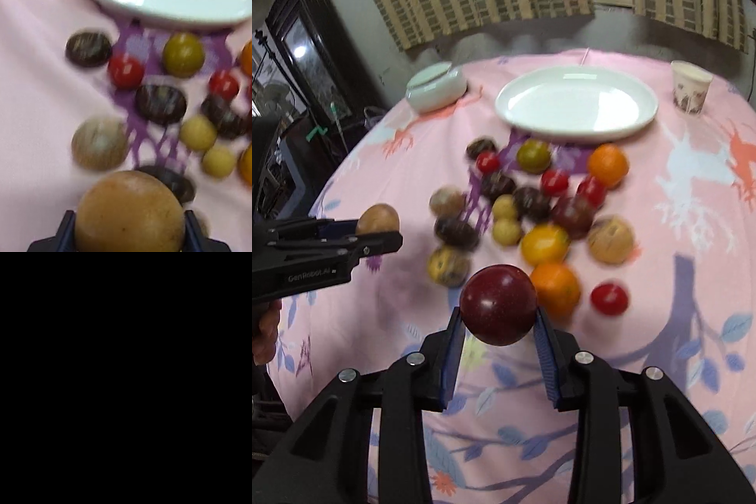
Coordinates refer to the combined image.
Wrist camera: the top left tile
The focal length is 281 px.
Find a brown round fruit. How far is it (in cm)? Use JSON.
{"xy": [129, 226], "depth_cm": 10.0}
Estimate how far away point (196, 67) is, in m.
0.24
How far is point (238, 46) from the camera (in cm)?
28.5
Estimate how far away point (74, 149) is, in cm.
19.4
